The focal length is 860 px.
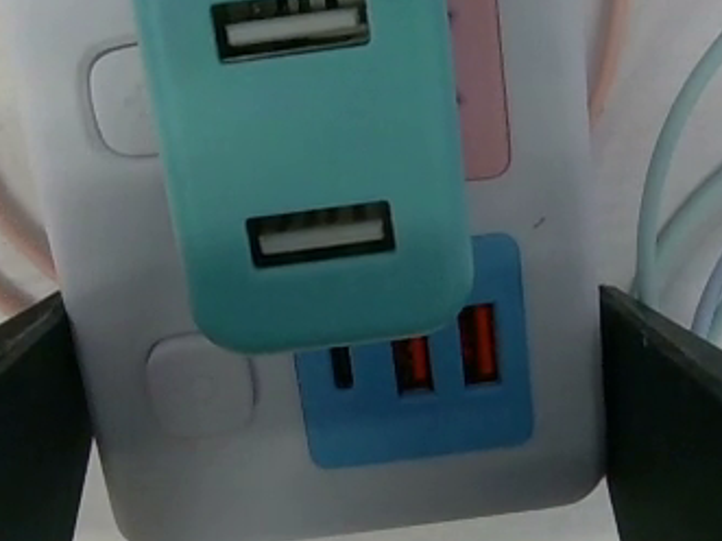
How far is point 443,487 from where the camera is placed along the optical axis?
0.422 feet

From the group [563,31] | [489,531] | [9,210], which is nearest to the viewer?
[563,31]

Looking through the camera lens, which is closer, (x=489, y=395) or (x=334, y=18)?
(x=334, y=18)

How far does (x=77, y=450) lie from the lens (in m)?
0.13

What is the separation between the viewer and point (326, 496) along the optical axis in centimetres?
12.8

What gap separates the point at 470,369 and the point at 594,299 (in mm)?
21

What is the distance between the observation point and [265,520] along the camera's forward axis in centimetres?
12.9

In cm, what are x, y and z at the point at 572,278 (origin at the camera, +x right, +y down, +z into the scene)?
(3.0, 0.1, 12.1)

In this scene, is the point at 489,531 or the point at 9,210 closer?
the point at 9,210

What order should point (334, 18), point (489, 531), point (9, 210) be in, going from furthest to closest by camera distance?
point (489, 531)
point (9, 210)
point (334, 18)

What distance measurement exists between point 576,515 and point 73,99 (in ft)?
0.45

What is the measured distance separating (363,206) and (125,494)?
63 mm

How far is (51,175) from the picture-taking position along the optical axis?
0.12m

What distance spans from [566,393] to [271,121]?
2.48 inches

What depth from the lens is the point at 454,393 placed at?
0.403 feet

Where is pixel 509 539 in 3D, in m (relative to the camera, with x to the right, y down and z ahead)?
(0.032, 0.058, 0.190)

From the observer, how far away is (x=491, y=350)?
0.400 feet

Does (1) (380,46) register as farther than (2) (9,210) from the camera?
No

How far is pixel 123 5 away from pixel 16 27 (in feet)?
0.05

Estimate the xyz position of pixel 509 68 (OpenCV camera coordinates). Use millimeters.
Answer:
(20, -27, 112)

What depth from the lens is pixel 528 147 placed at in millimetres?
116

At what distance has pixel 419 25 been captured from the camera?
89 mm
